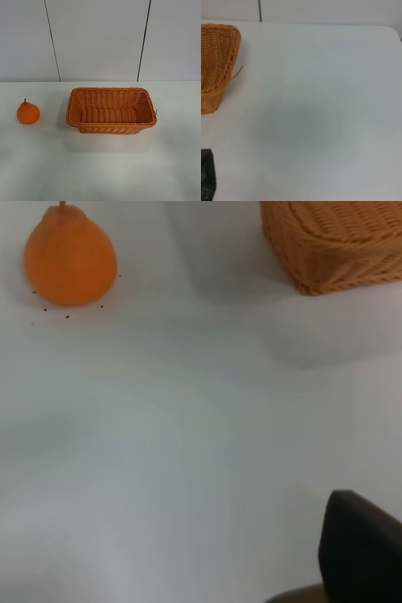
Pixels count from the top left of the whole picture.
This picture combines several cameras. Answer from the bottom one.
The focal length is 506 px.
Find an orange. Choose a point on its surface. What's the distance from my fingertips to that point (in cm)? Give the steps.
Where the fingertips would meet: pixel (156, 528), depth ≈ 12.4 cm
Orange: pixel (70, 256), depth ≈ 42.7 cm
Ahead = object depth - fingertip depth = 42.7 - 12.4 = 30.3 cm
Right of the fingertips ≈ -6.3 cm
Down from the fingertips ≈ -15.4 cm
Straight-line distance = sqrt(ahead^2 + right^2 + down^2) = sqrt(30.3^2 + (-6.3)^2 + (-15.4)^2) = 34.6 cm
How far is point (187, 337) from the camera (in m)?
0.454
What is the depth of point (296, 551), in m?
0.349
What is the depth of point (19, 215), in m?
0.556
